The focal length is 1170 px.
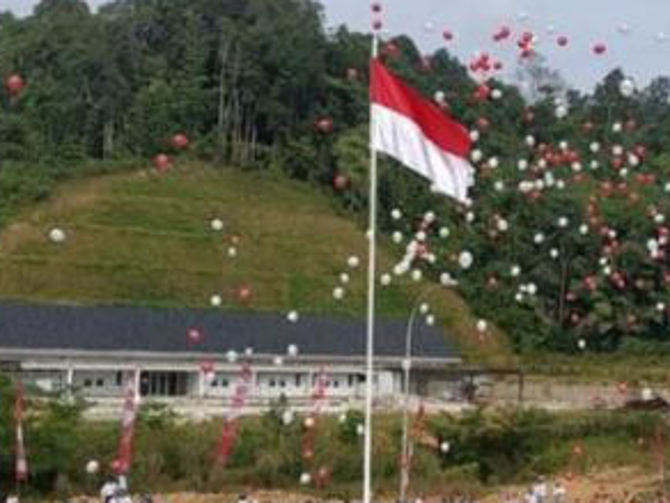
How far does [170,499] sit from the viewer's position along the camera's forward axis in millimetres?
32526

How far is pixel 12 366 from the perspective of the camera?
4611 cm

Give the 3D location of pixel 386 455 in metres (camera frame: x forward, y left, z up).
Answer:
(38.06, -1.70, -6.63)

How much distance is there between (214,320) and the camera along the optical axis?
181 ft

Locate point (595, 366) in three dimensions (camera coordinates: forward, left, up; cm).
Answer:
(6060, -1371, -606)

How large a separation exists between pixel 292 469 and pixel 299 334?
1908 centimetres

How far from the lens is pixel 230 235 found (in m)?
75.8

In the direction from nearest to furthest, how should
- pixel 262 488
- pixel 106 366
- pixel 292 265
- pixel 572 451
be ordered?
1. pixel 262 488
2. pixel 572 451
3. pixel 106 366
4. pixel 292 265

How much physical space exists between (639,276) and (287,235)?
79.8 feet

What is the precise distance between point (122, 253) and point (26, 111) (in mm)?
17568

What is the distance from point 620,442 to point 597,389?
13.6 metres

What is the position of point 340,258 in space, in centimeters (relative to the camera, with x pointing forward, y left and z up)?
(7615, -44, -45)

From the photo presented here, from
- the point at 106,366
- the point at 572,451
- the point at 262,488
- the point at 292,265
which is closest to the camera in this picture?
the point at 262,488

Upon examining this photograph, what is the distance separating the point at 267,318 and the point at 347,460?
20.1 m

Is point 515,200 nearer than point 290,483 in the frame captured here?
No

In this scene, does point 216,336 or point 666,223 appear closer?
point 216,336

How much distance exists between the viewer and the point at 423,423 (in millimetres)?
41724

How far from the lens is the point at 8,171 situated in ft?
249

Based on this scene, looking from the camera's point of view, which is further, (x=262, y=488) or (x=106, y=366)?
(x=106, y=366)

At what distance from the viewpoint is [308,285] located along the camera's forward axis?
71.9 m

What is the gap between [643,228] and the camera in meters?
62.2

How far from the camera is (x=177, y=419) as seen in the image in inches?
1579

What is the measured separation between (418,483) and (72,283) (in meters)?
34.8
